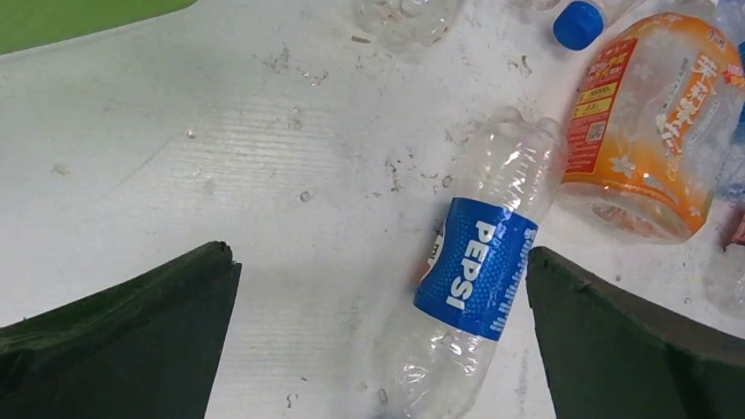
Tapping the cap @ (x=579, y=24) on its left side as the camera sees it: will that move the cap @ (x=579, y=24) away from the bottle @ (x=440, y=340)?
yes

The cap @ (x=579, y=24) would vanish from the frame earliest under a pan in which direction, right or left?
left

